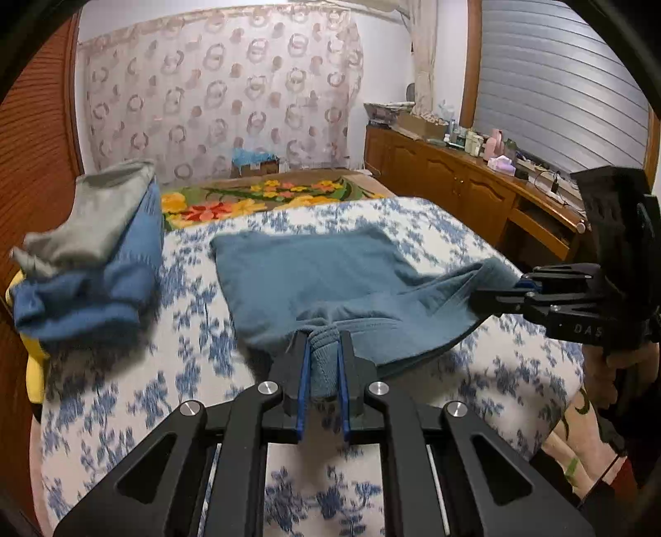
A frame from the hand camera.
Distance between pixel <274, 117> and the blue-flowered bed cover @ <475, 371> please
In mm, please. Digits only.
2026
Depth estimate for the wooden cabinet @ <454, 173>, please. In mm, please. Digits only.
1306
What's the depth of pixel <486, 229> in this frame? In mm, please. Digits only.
1195
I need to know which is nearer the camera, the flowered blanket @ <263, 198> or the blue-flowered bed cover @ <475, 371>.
blue-flowered bed cover
